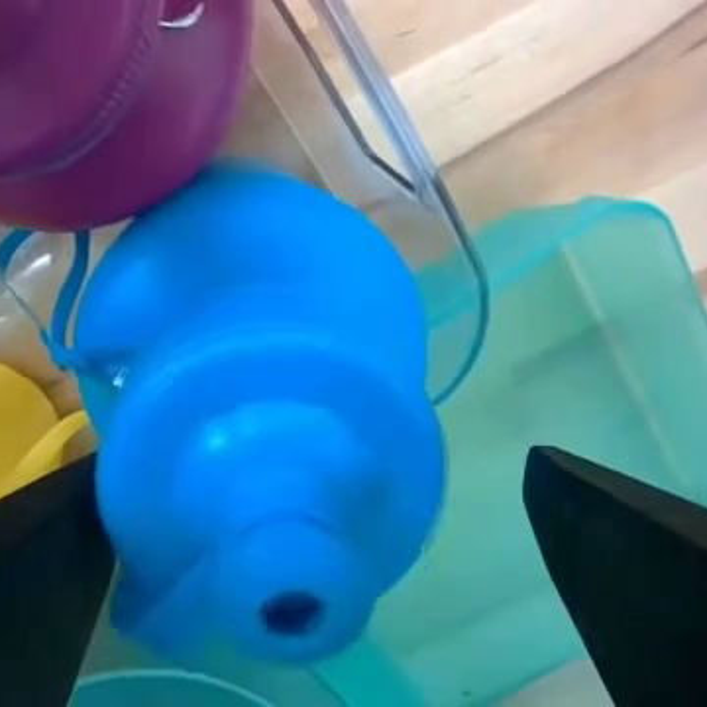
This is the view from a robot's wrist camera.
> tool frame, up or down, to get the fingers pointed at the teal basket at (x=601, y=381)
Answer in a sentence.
In the end effector's frame, the vertical direction toward the teal basket at (x=601, y=381) is down.
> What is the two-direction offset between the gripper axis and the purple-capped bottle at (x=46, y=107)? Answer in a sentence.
To aim the arm at the purple-capped bottle at (x=46, y=107), jog it 3.5 cm to the left and 5.8 cm up.
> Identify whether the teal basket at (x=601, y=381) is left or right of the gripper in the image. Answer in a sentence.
With the gripper as reference, the teal basket at (x=601, y=381) sits to the right.
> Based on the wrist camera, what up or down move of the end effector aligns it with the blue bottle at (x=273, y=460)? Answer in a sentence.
In the gripper frame, the vertical correction needed to align with the blue bottle at (x=273, y=460) is 1.7 cm up.
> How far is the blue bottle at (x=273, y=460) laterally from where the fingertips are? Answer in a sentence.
Taken left-right from the claw, the blue bottle at (x=273, y=460) is located 1.0 cm to the left.
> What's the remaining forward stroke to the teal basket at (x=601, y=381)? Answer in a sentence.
To be level with the teal basket at (x=601, y=381), the gripper must still advance 17.2 cm.
